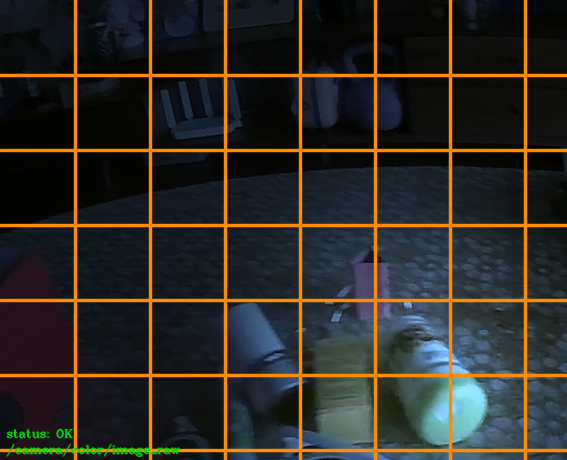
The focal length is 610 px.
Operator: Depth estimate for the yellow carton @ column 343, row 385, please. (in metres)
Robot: 0.361 meters
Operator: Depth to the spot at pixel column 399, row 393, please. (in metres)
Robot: 0.354 meters
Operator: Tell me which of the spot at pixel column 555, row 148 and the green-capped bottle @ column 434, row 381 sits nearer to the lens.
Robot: the green-capped bottle @ column 434, row 381
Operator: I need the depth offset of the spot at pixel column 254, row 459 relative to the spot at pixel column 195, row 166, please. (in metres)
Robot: -1.898 meters
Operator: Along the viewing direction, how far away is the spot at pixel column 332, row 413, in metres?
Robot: 0.344 meters
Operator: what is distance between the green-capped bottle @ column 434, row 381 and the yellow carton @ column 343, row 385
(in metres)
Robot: 0.058 meters
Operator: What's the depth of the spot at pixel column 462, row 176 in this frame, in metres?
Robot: 0.687 meters
